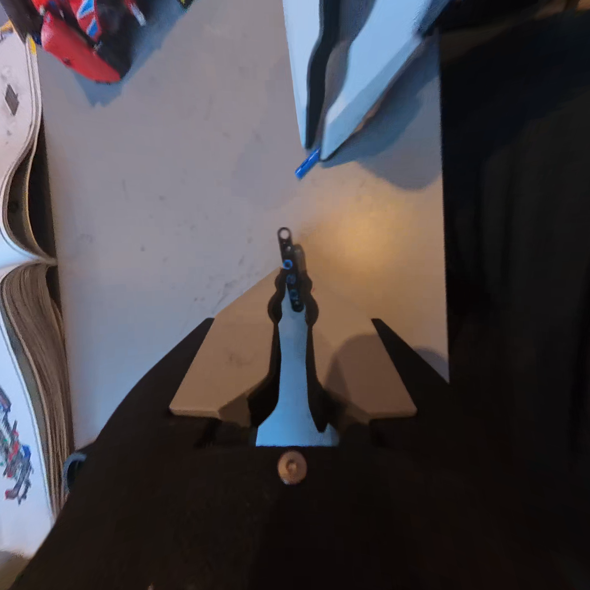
Estimate how far the blue pin at (307,163) lies from the thin black holed beam at (289,268) in the physical scene. (Unit: cm) Answer: 6.7
Checking: how far is the blue pin at (307,163) from my camera right now? (Unit: cm) Answer: 15.1
Distance of the thin black holed beam at (289,268) from the lens? (Unit: cm) Answer: 13.9
